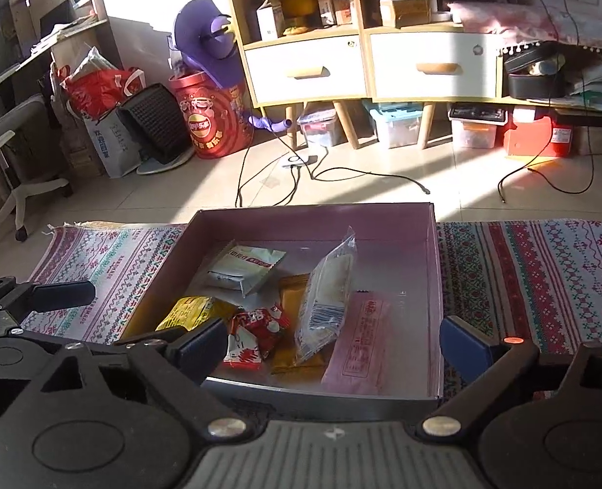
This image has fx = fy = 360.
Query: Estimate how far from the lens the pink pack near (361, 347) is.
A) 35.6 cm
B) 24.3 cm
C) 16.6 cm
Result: B
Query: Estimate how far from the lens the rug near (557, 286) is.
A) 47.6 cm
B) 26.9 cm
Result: B
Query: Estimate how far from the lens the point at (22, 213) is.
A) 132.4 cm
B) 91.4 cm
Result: A
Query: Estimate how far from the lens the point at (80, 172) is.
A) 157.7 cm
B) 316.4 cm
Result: A
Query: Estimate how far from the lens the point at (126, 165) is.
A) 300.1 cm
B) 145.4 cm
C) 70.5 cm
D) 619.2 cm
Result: B
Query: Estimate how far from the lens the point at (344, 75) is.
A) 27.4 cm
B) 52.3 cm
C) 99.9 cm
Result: C
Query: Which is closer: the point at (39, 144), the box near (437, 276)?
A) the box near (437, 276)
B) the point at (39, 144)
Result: A
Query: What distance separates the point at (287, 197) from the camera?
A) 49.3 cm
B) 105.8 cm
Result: B
